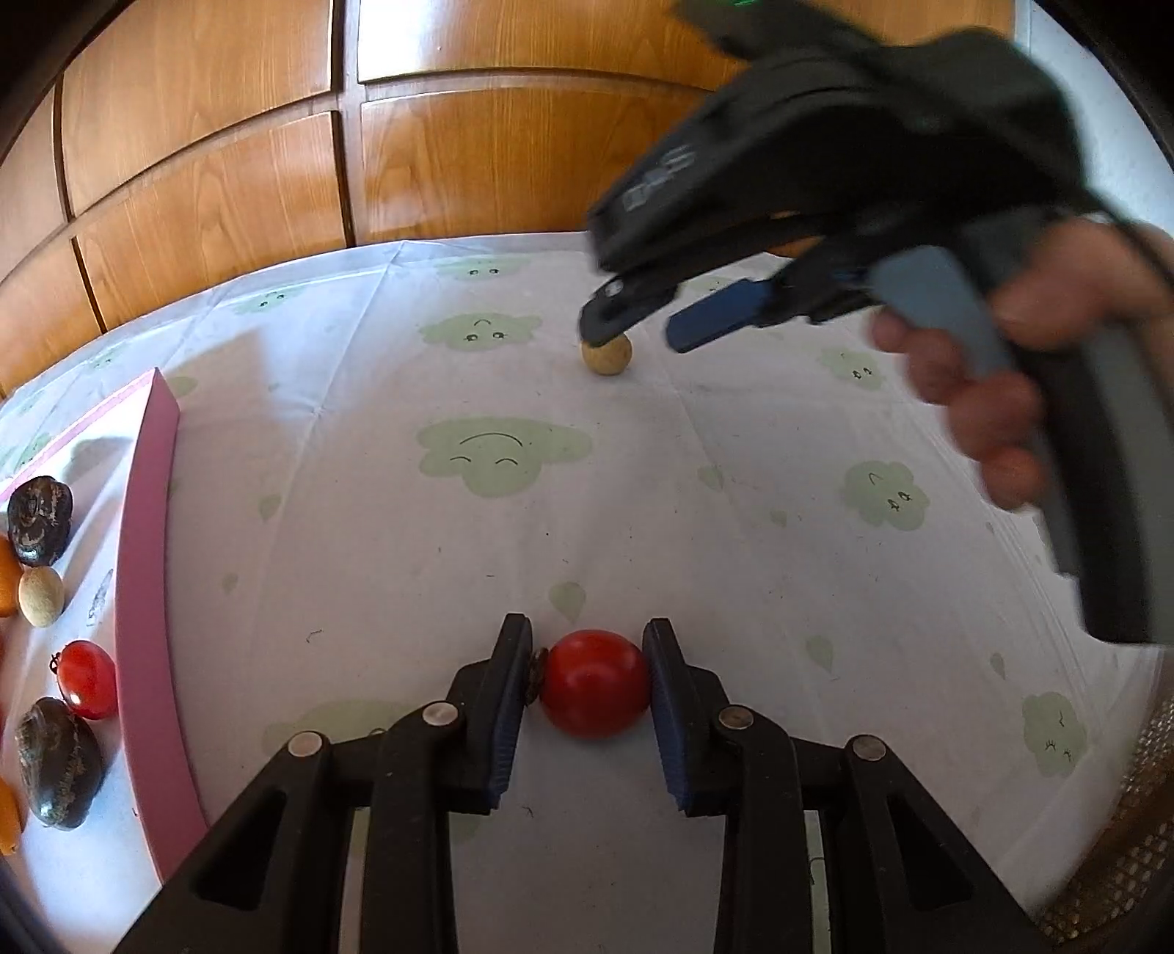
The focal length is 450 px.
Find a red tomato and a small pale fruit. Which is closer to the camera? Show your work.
Red tomato: at (596, 677), depth ≈ 10.0 cm
Small pale fruit: at (609, 359), depth ≈ 20.5 cm
Depths: 10.0 < 20.5
Closer to the camera: red tomato
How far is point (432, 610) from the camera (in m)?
0.128
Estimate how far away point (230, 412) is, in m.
0.175
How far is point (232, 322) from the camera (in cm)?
23.5
